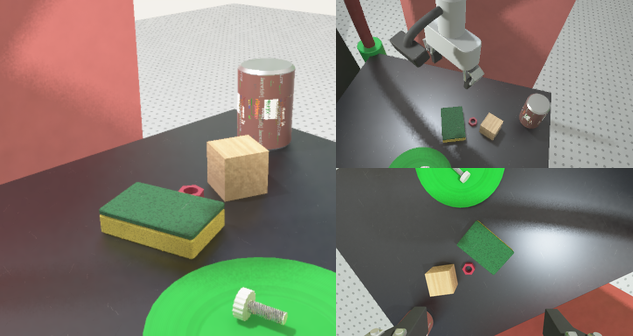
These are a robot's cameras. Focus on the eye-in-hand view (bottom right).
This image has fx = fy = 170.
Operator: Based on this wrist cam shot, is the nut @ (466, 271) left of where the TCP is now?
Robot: Yes
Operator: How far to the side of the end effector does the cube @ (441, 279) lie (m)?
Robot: Left by 0.094 meters
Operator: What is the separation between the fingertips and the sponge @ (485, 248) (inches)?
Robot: 9.4 inches
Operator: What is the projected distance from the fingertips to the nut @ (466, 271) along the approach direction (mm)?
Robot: 257 millimeters
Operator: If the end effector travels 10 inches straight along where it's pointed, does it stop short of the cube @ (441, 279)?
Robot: No
